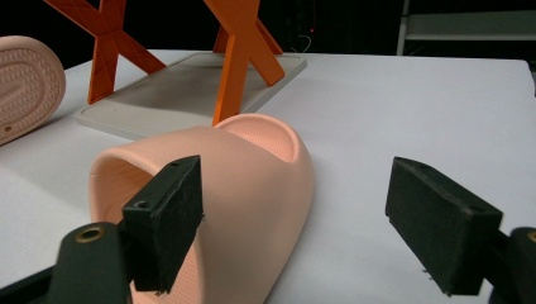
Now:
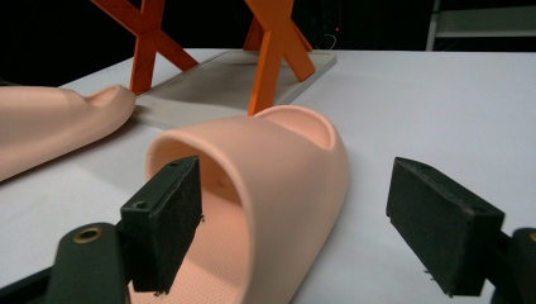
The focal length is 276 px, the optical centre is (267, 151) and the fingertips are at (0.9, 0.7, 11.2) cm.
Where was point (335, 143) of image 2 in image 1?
[299, 154]
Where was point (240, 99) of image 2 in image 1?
[207, 105]
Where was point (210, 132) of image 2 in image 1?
[158, 149]
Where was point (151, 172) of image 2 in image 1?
[94, 191]
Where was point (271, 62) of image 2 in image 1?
[236, 68]
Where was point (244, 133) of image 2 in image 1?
[198, 149]
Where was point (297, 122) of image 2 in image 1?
[261, 132]
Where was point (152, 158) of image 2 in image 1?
[96, 178]
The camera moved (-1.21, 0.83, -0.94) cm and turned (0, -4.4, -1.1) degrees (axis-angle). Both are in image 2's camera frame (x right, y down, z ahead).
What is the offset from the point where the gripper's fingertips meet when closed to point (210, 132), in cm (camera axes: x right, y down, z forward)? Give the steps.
In image 1: (158, 149)
Lens distortion: small
Without the rotation = (158, 149) rotated by (0, 4.4, 1.1) degrees = (182, 147)
Shift in x = 182 - 210 = -28 px
Pixels from centre = 182 - 267 = -85 px
Depth = (focal length * move right - pixels from centre * move ahead) / shift = (276 * (-1.21) - (-85) * (-0.94)) / (-28) = (-333.96 - 79.9) / (-28) = -413.86 / (-28) = 14.8 cm
Right of the camera = (x - centre x) * depth / focal length = (210 - 267) * 14.8 / 276 = -3.1 cm
Down from the camera = (y - centre y) * depth / focal length = (132 - 151) * 14.8 / 276 = -1.0 cm
From the fingertips = (right, down, depth) - fingertips = (-3.1, -1.0, 14.8) - (0.9, 0.7, 11.2) = (-4.0, -1.7, 3.6) cm
Would the fingertips close on that exact spot? no
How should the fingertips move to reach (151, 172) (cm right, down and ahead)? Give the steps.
In image 1: (94, 191)
Lens distortion: small
Without the rotation = (94, 191) rotated by (0, 4.4, 1.1) degrees = (122, 186)
Shift in x = 122 - 151 = -29 px
Pixels from centre = 122 - 267 = -145 px
Depth = (focal length * move right - pixels from centre * move ahead) / shift = (276 * (-1.21) - (-145) * (-0.94)) / (-29) = (-333.96 - 136.3) / (-29) = -470.26 / (-29) = 16.2 cm
Right of the camera = (x - centre x) * depth / focal length = (151 - 267) * 16.2 / 276 = -6.8 cm
Down from the camera = (y - centre y) * depth / focal length = (172 - 151) * 16.2 / 276 = 1.2 cm
From the fingertips = (right, down, depth) - fingertips = (-6.8, 1.2, 16.2) - (0.9, 0.7, 11.2) = (-7.7, 0.5, 5.0) cm
Would the fingertips close on that exact spot? no
